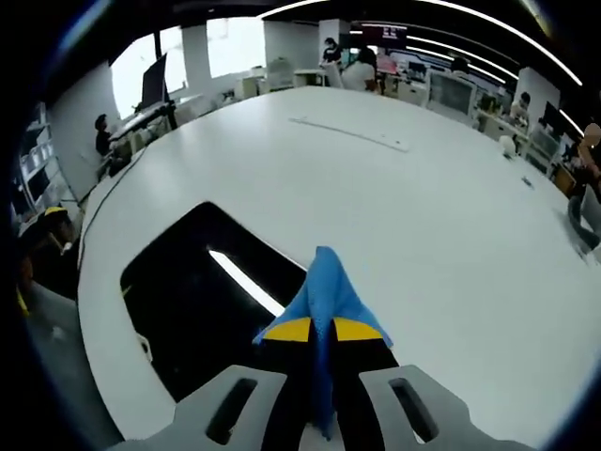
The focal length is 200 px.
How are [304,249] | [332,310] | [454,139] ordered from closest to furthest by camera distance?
[332,310]
[304,249]
[454,139]

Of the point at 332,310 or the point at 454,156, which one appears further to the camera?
the point at 454,156

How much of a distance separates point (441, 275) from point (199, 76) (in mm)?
5394

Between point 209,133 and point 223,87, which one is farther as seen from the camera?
point 223,87

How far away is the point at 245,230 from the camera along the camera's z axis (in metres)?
0.19

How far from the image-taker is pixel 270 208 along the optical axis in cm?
21.6

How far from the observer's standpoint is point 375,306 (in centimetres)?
13.9

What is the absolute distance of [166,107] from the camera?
54.7 centimetres

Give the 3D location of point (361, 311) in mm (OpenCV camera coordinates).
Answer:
(32, 53, 118)

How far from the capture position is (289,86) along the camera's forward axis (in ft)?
8.73

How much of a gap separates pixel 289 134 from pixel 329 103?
1.048ft

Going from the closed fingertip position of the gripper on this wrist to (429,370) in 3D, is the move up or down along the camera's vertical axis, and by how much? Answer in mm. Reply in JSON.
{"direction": "down", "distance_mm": 48}

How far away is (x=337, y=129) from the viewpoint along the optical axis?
37.8 cm

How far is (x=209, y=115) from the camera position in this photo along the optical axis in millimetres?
594

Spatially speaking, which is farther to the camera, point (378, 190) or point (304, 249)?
point (378, 190)

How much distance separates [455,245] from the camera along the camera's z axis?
173 millimetres

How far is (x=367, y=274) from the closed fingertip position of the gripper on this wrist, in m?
0.05

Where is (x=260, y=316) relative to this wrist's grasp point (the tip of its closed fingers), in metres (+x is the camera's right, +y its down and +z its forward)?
(-0.048, 0.007, 0.003)

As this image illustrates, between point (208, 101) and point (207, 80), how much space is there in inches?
23.40

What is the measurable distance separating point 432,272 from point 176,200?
32.6 cm

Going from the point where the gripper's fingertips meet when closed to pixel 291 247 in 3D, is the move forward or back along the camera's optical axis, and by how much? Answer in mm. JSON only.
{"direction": "forward", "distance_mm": 51}

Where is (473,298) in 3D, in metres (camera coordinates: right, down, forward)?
(0.152, 0.064, 0.132)

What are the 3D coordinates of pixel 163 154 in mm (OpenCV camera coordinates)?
(-374, -191, 376)

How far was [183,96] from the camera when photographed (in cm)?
311.0

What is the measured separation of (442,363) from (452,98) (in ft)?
6.11

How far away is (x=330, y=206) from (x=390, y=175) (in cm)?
11.3

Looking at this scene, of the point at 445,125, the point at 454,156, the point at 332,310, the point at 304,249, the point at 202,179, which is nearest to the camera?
the point at 332,310
